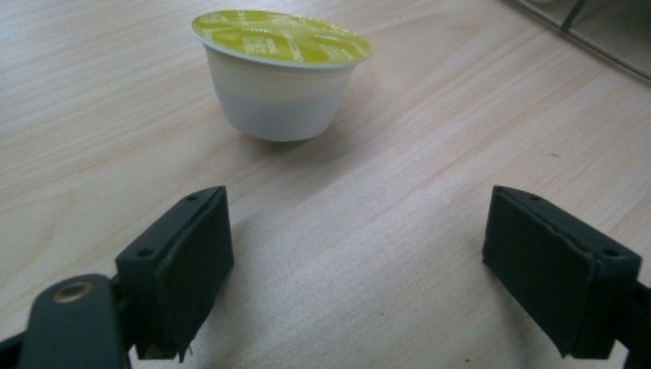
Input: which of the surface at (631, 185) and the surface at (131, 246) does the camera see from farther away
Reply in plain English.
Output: From the camera's viewpoint, the farther of the surface at (631, 185) and the surface at (131, 246) is the surface at (631, 185).
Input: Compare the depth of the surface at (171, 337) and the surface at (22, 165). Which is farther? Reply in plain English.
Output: Measured from the camera, the farther of the surface at (171, 337) and the surface at (22, 165) is the surface at (22, 165).
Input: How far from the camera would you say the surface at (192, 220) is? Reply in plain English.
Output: In camera coordinates, the surface at (192, 220) has a depth of 0.073 m.
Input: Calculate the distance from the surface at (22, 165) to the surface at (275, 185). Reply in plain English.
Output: The straight-line distance between the surface at (22, 165) and the surface at (275, 185) is 0.093 m.
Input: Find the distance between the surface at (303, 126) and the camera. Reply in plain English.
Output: The surface at (303, 126) sits 0.109 m from the camera.
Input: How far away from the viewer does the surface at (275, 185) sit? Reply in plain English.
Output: The camera depth at the surface at (275, 185) is 0.117 m.
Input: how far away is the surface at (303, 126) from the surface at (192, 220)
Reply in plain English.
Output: The direct distance between the surface at (192, 220) and the surface at (303, 126) works out to 0.049 m.
